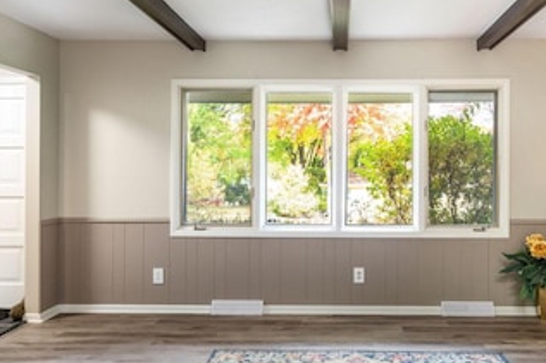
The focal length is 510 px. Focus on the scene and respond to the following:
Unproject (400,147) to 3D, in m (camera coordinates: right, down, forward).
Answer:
(1.20, -0.32, 4.59)

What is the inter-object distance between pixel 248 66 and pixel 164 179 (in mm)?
1300

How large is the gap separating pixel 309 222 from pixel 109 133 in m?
2.01

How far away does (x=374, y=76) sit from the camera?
4.51 metres

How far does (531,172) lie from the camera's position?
4302 millimetres

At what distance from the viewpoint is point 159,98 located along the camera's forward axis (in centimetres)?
480

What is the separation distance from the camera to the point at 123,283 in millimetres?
4877

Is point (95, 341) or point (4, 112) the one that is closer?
point (95, 341)

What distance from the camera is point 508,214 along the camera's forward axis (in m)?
4.33

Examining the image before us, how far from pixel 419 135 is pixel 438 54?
0.75 metres

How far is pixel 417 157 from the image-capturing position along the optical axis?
178 inches

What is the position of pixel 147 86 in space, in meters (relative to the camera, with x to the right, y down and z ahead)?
(-1.12, -0.87, 4.82)

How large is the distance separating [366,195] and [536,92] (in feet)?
5.93

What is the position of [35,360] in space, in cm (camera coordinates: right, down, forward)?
(-159, 122, 374)

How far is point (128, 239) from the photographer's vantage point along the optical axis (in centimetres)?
487

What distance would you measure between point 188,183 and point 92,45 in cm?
153

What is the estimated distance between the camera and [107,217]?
4901mm

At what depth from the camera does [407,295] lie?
4477mm

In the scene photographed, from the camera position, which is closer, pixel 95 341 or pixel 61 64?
pixel 95 341

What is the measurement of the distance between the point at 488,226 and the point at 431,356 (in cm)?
157
